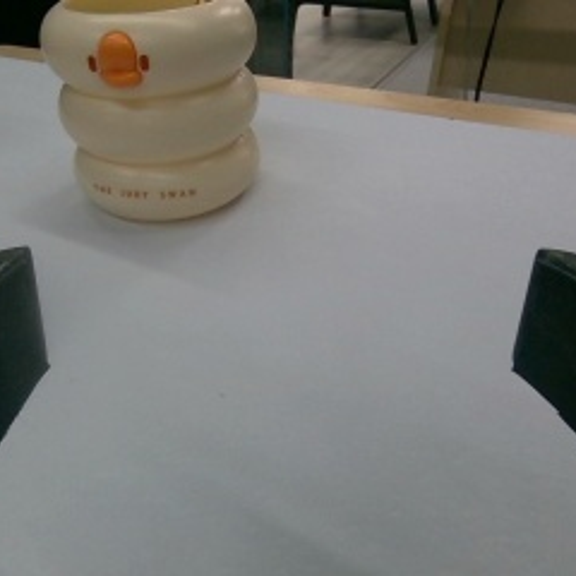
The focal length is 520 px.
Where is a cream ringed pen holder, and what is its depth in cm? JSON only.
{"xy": [154, 109], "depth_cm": 23.3}
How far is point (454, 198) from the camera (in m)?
0.283
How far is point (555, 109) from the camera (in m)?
1.338
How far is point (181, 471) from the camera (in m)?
0.160
